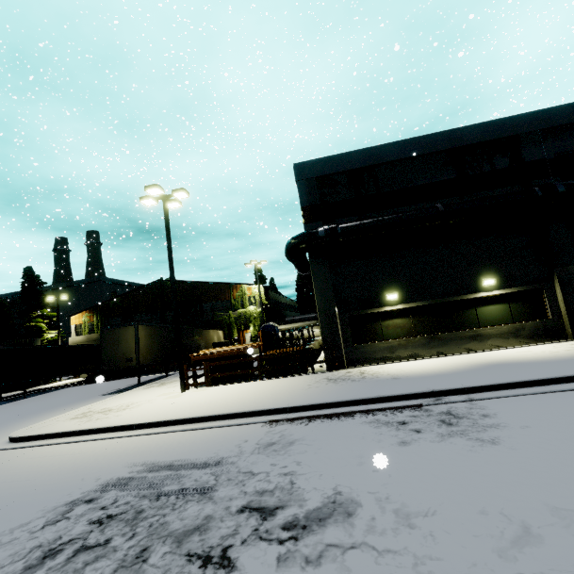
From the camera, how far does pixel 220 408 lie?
9998 millimetres

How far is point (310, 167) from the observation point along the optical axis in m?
16.1

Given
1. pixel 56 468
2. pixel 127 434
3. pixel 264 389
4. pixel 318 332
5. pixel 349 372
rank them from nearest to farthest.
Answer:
pixel 56 468 → pixel 127 434 → pixel 264 389 → pixel 349 372 → pixel 318 332

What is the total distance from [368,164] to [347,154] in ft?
4.06

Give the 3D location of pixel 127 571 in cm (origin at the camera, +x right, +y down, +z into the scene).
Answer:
(-192, 342, 365)

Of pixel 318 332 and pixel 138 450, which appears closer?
pixel 138 450

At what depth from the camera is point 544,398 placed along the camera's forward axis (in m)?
7.37

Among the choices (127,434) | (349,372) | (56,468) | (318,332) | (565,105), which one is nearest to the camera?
(56,468)

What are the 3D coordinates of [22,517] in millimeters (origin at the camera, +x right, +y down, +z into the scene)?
(-4654, 4052, 5322)

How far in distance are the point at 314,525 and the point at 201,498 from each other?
217 centimetres

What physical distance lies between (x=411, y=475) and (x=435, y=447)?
116 cm

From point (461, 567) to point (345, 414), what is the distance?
5.34 m

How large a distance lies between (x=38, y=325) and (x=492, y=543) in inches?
1758

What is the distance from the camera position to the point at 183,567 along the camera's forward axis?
11.8 ft

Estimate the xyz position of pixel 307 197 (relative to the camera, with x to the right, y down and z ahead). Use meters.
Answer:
(1.10, -4.77, 15.99)

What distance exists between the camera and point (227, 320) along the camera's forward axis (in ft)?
111

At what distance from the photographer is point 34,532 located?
15.8 ft

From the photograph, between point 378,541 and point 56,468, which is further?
point 56,468

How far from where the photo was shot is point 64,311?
181 feet

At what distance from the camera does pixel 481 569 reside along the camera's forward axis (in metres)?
2.97

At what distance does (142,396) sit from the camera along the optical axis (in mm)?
14774

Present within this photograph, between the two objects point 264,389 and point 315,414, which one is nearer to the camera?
point 315,414

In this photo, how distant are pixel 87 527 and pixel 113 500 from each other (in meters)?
0.72
